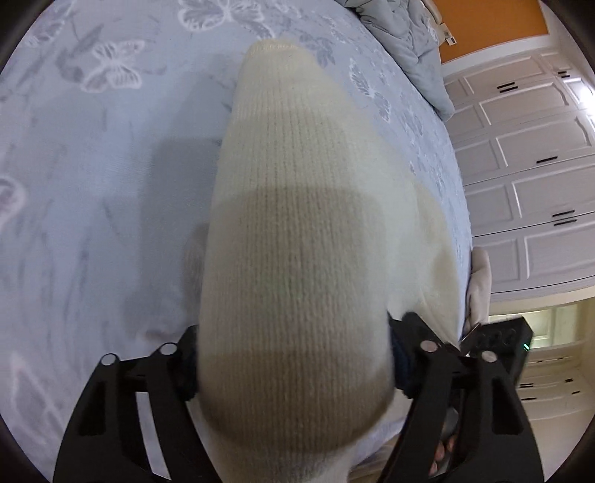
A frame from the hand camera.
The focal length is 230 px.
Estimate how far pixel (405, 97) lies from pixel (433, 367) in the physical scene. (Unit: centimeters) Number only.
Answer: 71.0
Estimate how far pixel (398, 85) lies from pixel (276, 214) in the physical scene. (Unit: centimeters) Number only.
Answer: 70.1
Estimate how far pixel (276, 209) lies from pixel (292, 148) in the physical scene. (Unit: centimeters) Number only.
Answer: 2.7
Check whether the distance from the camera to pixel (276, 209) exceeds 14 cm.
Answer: No
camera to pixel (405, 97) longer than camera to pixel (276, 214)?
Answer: Yes
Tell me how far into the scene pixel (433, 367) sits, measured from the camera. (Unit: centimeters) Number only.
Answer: 6.1
